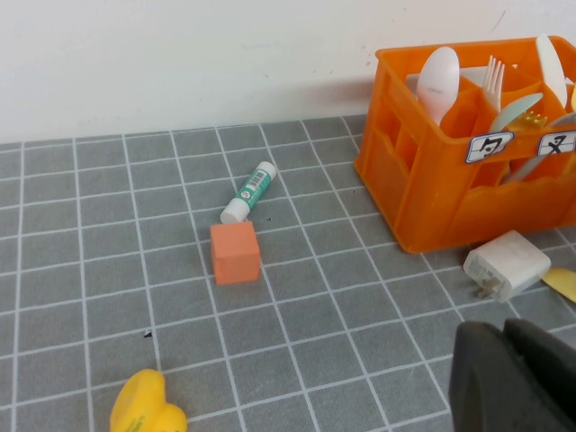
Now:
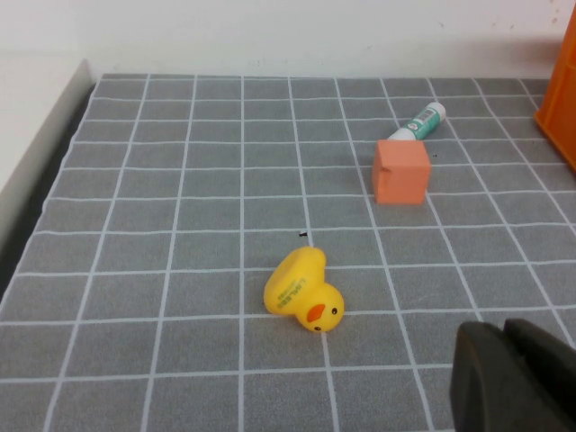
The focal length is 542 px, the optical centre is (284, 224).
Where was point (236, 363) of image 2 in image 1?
out of view
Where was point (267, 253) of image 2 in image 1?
[113, 364]
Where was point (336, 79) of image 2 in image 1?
[172, 133]
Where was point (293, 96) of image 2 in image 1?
[130, 160]
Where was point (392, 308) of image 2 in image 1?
[233, 404]
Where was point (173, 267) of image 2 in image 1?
[18, 399]
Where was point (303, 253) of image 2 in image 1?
[143, 380]
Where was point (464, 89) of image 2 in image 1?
[294, 134]
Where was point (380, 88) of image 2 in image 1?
[216, 141]
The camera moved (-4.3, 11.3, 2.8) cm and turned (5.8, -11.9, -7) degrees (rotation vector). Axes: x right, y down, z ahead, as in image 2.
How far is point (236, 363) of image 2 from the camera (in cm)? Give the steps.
In image 1: out of view, so can't triangulate
Estimated depth ≈ 31.1 cm
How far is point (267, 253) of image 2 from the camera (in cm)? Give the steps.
In image 1: (113, 364)
Lens distortion: small
With the camera's turn undone = (113, 364) rotated by (-5.8, 11.9, 7) degrees = (209, 401)
Disparity in y = 401 − 253 = 148 px
Pixels from centre = 401 − 224 = 177 px
Depth = (focal length × move down − pixels from centre × move ahead) ÷ disparity = (542 × 11.3 − 177 × 2.8) ÷ 148 = (6124.6 − 495.6) ÷ 148 = 5629 ÷ 148 = 38.0 cm
